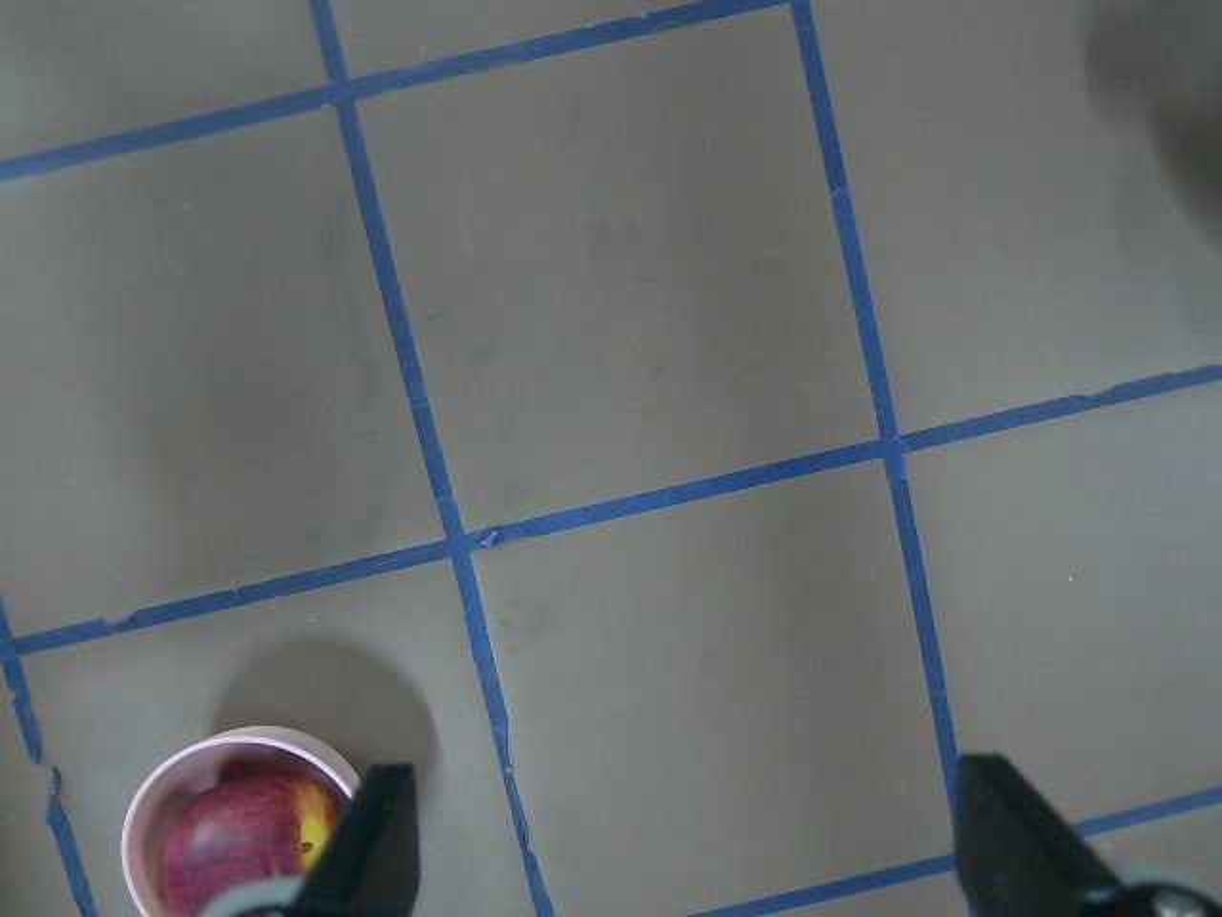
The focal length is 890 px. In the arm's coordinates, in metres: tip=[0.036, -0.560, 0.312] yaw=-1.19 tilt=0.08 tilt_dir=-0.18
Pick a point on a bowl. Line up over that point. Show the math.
Bowl: at (252, 749)
Going straight down, the gripper lands at: (618, 550)
Error right in the image: about -0.190 m
Error up in the image: about -0.095 m
Image right, in the arm's axes = (cos(yaw), sin(yaw)) = (cos(-1.19), sin(-1.19)) = (0.372, -0.928)
Image up, in the arm's axes = (-sin(yaw), cos(yaw)) = (0.928, 0.372)
Move = error right * image right + error up * image up = -0.190 * (0.372, -0.928) + (-0.095) * (0.928, 0.372) = (-0.159, 0.141) m
New position = tip + move = (0.036, -0.560) + (-0.159, 0.141) = (-0.123, -0.419) m
Distance to move = sqrt((-0.159)^2 + 0.141^2) = 0.213 m
Already lined up (within 0.02 m)? 0.213 >= 0.02, so no
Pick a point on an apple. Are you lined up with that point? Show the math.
Apple: at (252, 830)
Going straight down, the gripper lands at: (618, 550)
Error right in the image: about -0.178 m
Error up in the image: about -0.121 m
Image right, in the arm's axes = (cos(yaw), sin(yaw)) = (cos(-1.19), sin(-1.19)) = (0.372, -0.928)
Image up, in the arm's axes = (-sin(yaw), cos(yaw)) = (0.928, 0.372)
Move = error right * image right + error up * image up = -0.178 * (0.372, -0.928) + (-0.121) * (0.928, 0.372) = (-0.179, 0.120) m
New position = tip + move = (0.036, -0.560) + (-0.179, 0.120) = (-0.143, -0.440) m
Distance to move = sqrt((-0.179)^2 + 0.120^2) = 0.216 m
Lined up (within 0.02 m)? 0.216 >= 0.02, so no
